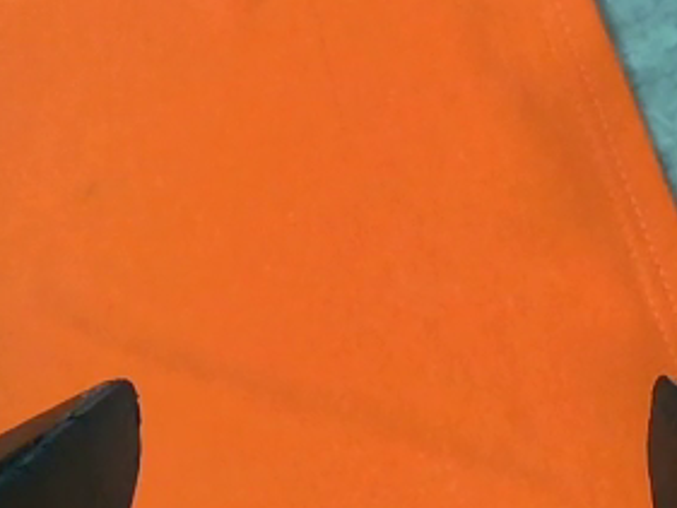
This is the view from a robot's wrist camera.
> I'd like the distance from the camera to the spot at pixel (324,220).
31.8 cm.
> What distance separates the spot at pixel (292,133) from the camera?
32.3 cm.
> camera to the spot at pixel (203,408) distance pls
33.3 cm.
